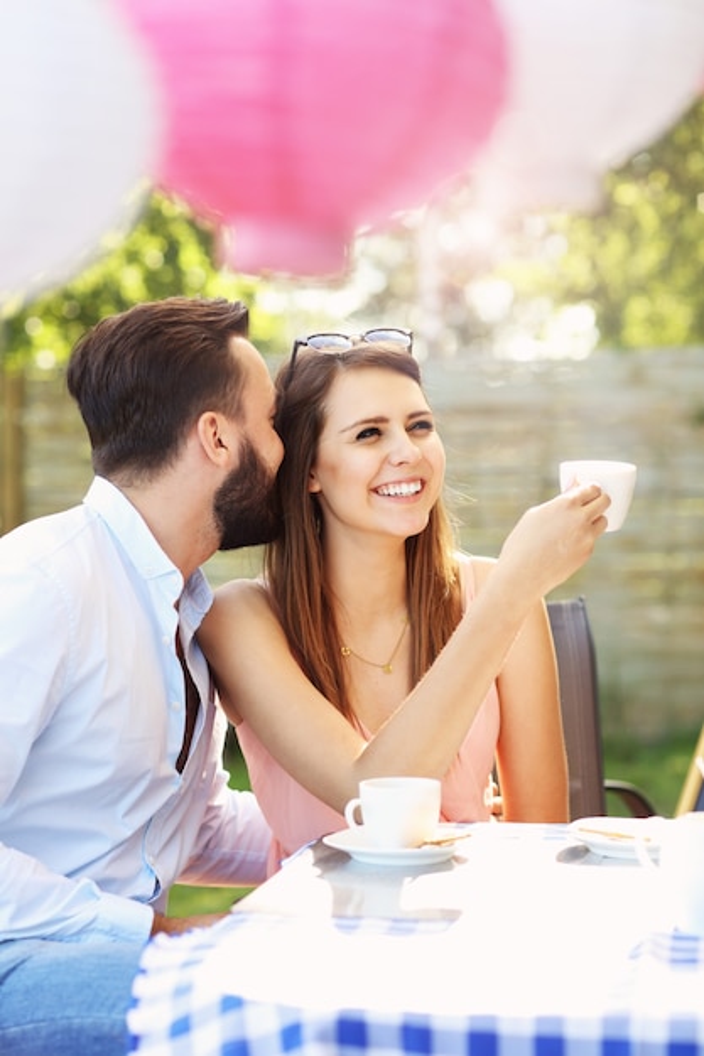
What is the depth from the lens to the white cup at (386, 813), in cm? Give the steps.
Opposite edges: (344, 812), (440, 812)
Physical span across the line of sight ~ 9.1 cm
Span in the image = 440 - 344 = 96 px
Focal length ~ 2500 px
Depth = focal length * physical span / span in the image = 2500 * 9.1 / 96 = 237.0 cm
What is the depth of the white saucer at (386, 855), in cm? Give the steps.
Opposite edges: (323, 838), (466, 839)
Physical span across the line of sight ~ 13.4 cm
Span in the image = sqrt((466 - 323)**2 + (839 - 838)**2) = 143 px
Depth = focal length * physical span / span in the image = 2500 * 13.4 / 143 = 234.3 cm
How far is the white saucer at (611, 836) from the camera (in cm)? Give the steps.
Opposite edges: (569, 830), (662, 831)
Physical span across the line of sight ~ 8.8 cm
Span in the image = sqrt((662 - 569)**2 + (831 - 830)**2) = 93 px
Depth = focal length * physical span / span in the image = 2500 * 8.8 / 93 = 236.6 cm
